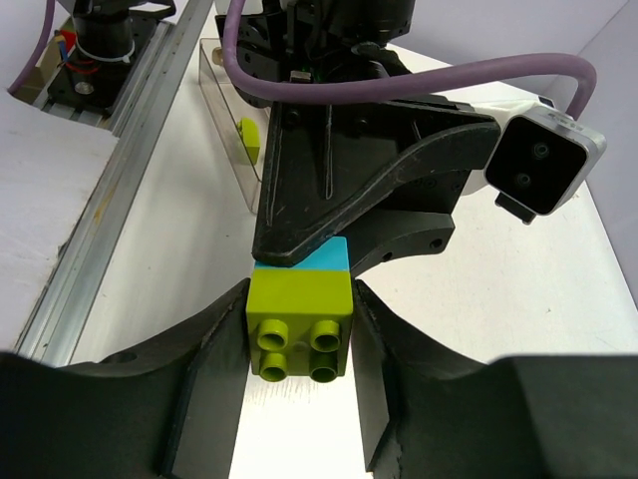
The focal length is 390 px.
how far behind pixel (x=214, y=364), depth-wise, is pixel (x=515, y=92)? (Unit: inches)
27.3 inches
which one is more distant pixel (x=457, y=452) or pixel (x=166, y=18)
pixel (x=166, y=18)
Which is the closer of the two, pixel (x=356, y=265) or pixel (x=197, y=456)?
pixel (x=197, y=456)
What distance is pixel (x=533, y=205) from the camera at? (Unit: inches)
8.1 inches
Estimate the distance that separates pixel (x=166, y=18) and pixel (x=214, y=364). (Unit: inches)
25.2 inches
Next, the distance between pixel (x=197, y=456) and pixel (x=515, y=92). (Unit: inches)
35.4 inches
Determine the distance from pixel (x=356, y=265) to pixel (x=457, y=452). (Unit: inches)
5.2 inches
